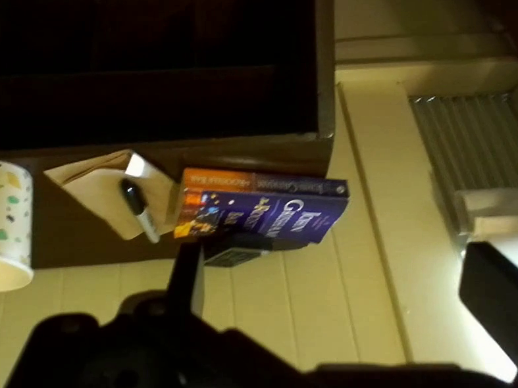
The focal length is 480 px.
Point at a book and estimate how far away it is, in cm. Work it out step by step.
Position in the image: (282, 206)
Edges: (181, 202), (342, 214)
Apparent size = √((342 − 181)² + (214 − 202)²) = 161 px
Real size ≈ 18.9 cm
Depth = focal length × real size / apparent size = 480 × 18.9 / 161 = 56.3 cm
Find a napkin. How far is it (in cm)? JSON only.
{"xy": [89, 179], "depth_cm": 50.3}
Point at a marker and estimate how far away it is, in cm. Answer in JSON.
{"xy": [133, 195], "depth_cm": 52.0}
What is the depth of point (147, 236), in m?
0.599
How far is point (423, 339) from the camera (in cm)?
67.2
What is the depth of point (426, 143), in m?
0.903
